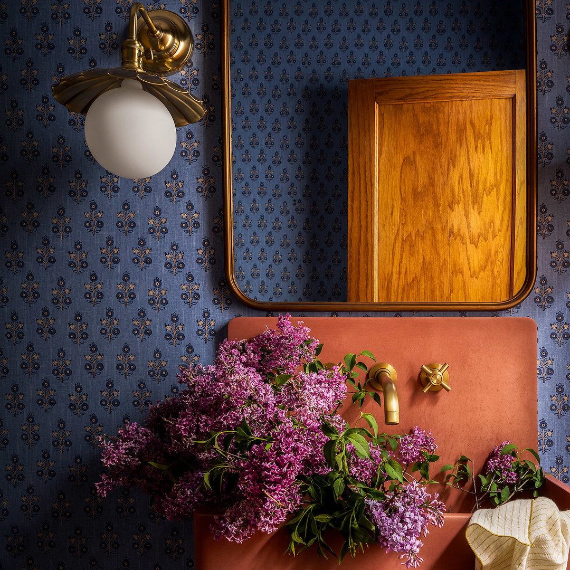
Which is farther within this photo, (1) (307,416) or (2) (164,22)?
(2) (164,22)

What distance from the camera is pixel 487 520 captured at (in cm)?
66

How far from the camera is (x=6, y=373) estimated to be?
989 mm

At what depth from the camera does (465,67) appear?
0.92 m

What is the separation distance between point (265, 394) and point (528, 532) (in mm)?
434

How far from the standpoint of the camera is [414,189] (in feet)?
3.07

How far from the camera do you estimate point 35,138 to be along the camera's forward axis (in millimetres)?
987

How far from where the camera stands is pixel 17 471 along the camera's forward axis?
3.20 feet

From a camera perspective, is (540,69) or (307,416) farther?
(540,69)

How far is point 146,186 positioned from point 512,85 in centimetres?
82

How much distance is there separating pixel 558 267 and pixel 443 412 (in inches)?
15.8

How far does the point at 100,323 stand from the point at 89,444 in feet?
0.89

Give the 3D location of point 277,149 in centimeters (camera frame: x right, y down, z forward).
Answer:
(-2, -30, 94)

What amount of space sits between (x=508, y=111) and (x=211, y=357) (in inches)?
32.9

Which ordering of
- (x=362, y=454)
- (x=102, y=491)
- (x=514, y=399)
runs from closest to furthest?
(x=362, y=454) < (x=102, y=491) < (x=514, y=399)

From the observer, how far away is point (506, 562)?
0.64 meters

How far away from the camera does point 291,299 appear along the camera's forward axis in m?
0.95

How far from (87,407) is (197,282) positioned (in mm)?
377

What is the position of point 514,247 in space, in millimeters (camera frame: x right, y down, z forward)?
(491, -80, 922)

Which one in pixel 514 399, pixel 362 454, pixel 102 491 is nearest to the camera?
pixel 362 454

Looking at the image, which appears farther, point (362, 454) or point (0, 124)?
point (0, 124)

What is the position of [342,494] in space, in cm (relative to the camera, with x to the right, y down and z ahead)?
(9, 31, 65)

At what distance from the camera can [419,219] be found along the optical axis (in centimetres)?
93
